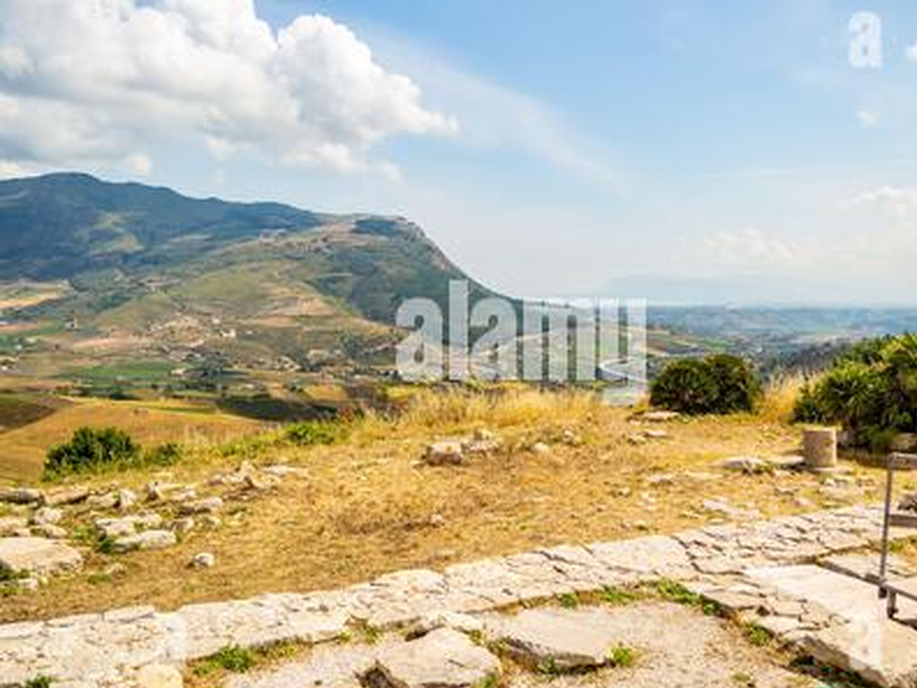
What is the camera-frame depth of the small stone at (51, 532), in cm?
737.9
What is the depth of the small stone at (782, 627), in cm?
472.7
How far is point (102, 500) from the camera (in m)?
8.562
